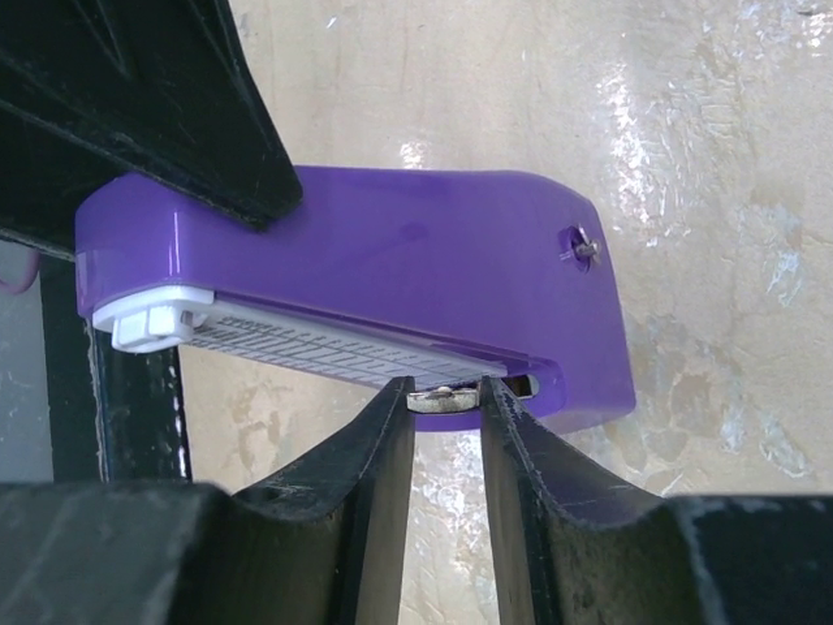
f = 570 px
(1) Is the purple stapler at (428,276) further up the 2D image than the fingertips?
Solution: yes
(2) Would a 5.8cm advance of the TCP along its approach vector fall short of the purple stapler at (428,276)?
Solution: no
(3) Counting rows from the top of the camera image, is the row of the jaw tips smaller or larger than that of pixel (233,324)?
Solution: larger
